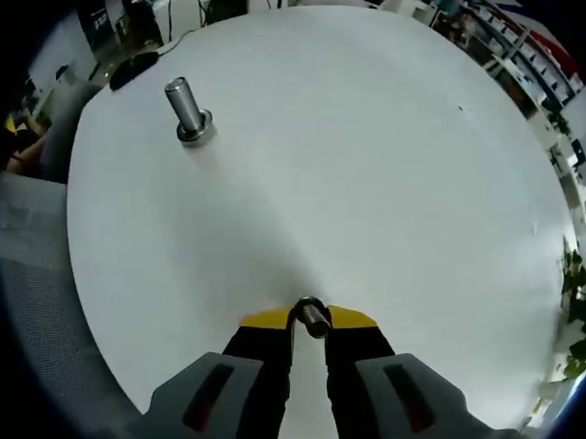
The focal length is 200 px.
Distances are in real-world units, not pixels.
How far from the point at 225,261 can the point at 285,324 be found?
73 mm

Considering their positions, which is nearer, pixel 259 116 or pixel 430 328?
pixel 430 328

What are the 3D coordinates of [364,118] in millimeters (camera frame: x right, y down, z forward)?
(73, -104, 182)

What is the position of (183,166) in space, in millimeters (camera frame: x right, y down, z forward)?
(-99, -48, 161)

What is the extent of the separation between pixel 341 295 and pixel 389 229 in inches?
2.53

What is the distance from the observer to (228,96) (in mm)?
187

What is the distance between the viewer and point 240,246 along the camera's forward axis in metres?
0.143

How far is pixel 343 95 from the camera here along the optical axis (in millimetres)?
192

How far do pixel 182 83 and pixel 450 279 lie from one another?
27.4cm

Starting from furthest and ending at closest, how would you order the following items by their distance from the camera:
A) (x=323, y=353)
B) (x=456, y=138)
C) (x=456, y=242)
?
(x=456, y=138)
(x=456, y=242)
(x=323, y=353)

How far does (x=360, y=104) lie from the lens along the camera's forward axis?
189 mm

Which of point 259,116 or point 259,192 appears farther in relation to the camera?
point 259,116

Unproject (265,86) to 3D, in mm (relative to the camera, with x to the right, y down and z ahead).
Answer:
(-32, -150, 192)

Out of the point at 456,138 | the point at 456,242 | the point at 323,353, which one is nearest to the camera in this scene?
the point at 323,353

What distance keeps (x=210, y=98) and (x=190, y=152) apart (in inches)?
3.02

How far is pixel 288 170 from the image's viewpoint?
161mm

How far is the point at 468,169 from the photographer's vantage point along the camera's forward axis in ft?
0.573

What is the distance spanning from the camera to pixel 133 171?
0.159 m

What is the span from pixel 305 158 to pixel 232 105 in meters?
0.102

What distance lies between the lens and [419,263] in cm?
14.3

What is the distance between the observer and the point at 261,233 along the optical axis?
0.480 feet

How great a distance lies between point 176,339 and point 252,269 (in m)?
0.088

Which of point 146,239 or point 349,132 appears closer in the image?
point 146,239
